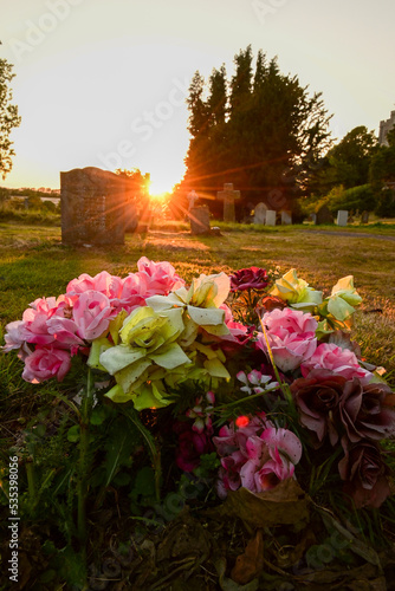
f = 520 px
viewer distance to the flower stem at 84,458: 514 millimeters.
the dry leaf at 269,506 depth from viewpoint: 483 millimeters.
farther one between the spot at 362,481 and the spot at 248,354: The spot at 248,354.
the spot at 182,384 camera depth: 558 millimeters.
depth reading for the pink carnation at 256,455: 508 millimeters.
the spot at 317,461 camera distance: 558 millimeters.
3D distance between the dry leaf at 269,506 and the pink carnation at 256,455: 48 millimeters.
